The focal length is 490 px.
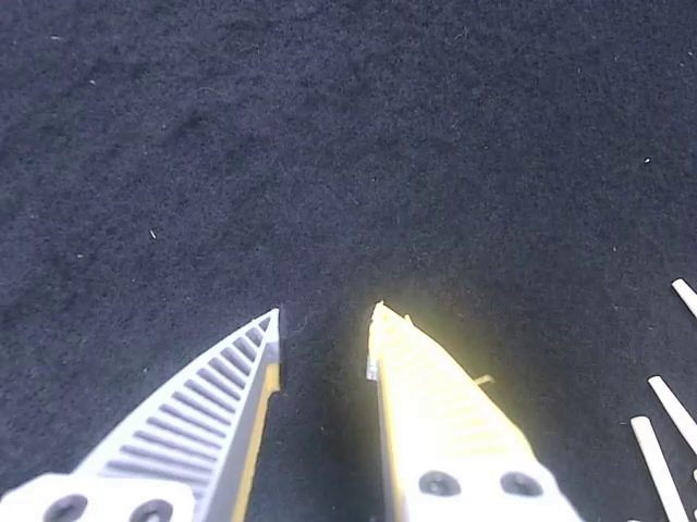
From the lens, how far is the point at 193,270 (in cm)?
15.6

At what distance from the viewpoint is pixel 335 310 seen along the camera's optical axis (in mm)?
161

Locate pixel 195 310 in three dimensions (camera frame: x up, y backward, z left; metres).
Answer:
(-0.018, -0.154, 0.044)

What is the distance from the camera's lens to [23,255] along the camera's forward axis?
0.487 feet

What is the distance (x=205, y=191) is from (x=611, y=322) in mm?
148

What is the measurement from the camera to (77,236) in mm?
152

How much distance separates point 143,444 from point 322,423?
7.7 centimetres

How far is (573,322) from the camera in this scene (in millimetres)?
174

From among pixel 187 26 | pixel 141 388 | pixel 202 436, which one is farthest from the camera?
pixel 187 26

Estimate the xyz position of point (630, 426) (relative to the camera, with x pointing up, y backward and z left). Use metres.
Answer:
(-0.060, -0.171, -0.101)

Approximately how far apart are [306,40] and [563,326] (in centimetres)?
13.5

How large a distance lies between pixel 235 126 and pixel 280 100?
0.059 ft

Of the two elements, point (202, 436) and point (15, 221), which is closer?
point (202, 436)

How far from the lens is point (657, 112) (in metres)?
0.195

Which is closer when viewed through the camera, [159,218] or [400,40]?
[159,218]

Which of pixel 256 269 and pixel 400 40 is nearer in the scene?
pixel 256 269

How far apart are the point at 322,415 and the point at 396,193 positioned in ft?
0.255

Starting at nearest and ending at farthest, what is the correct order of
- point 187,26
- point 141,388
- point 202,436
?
point 202,436
point 141,388
point 187,26

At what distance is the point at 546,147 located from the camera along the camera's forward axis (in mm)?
184

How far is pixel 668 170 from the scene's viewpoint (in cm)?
19.2

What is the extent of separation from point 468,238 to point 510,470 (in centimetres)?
10.7

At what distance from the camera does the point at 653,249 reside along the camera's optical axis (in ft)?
0.607

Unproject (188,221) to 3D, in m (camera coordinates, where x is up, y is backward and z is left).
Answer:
(0.010, -0.158, 0.047)
